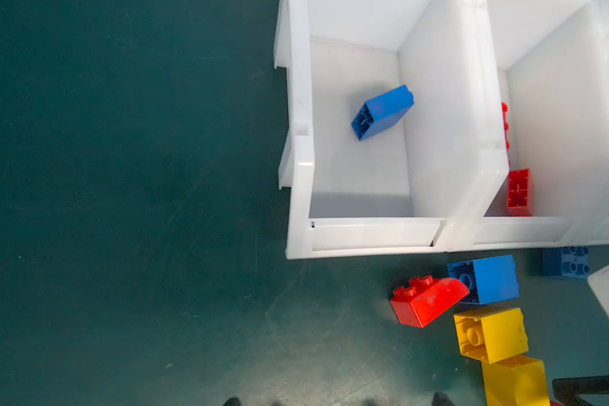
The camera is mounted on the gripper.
**Question:** How close are the fingertips to the blue brick at (381, 112), distance-wise? I need it in centimeters. Tell me briefly.
**Answer:** The fingertips are 17.4 cm from the blue brick at (381, 112).

**Question:** From the jaws, how far left or right is the bins at (299, 131)? I need it in centimeters. Tell me briefly.
**Answer:** Something like 1.7 cm left.

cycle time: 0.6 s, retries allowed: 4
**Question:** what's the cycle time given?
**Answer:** 0.6 s

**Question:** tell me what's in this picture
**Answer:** white plastic bins and some red, blue and yellow toy bricks on a dark green surface, seen from above.

**Question:** How far forward, along the gripper's axis, is the bins at (299, 131) from the tips of the jaws? I need it in centimeters. Tell me briefly.
**Answer:** It's 9.1 cm.

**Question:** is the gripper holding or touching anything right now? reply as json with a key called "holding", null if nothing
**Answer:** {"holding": null}

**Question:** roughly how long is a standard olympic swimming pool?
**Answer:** an olympic swimming pool is 50 metres long.

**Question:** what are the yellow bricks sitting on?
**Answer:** the dark green surface

**Question:** End effector frame, image vertical: up or down toward the bins at (299, 131)? Tell me briefly.
**Answer:** Up, as the camera sees it.

